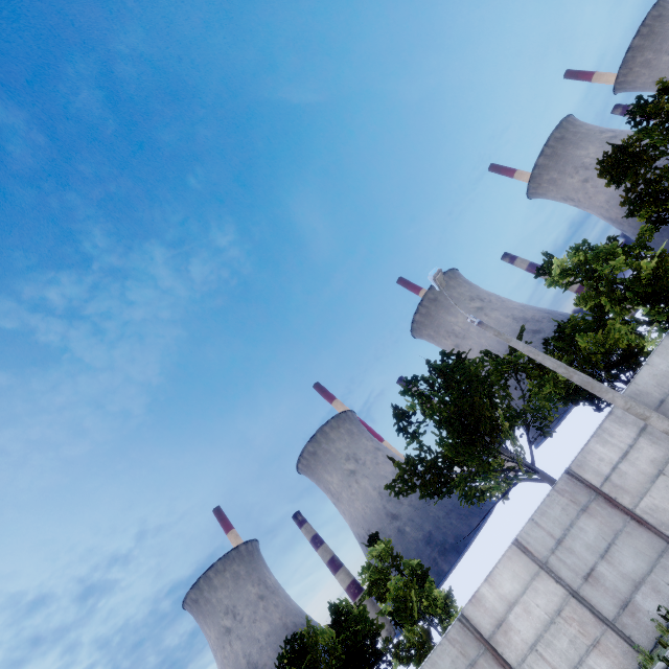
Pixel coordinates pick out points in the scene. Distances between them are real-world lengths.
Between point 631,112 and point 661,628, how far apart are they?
24.3 m

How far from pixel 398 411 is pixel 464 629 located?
940cm

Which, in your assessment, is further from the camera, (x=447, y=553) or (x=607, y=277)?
(x=447, y=553)

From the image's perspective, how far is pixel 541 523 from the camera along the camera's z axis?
1077 centimetres

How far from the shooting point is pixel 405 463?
1650 centimetres

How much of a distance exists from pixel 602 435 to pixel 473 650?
25.7 feet

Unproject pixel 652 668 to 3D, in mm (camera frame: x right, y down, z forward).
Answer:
(8155, 8557, 8570)

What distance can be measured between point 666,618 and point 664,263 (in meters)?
10.9

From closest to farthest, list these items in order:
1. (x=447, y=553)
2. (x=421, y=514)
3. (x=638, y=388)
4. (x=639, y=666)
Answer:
(x=639, y=666) → (x=638, y=388) → (x=447, y=553) → (x=421, y=514)

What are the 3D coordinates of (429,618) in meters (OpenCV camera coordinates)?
(4.41, 13.23, 15.59)

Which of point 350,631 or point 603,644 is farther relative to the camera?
point 350,631

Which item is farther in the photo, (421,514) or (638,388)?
(421,514)

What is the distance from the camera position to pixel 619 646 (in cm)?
920

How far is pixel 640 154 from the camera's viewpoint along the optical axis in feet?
59.4

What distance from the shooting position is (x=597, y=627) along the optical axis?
9.48 metres

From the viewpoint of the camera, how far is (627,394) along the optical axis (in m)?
11.1

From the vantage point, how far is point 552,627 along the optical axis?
983cm

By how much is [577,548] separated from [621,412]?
4503 millimetres

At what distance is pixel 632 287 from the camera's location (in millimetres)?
13172

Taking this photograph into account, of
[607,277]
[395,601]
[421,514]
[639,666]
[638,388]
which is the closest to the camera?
[639,666]

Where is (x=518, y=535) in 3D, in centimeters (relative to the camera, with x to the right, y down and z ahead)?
(600, 654, 1088)

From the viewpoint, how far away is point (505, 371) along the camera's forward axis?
15.6 meters

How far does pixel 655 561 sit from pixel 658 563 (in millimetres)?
57
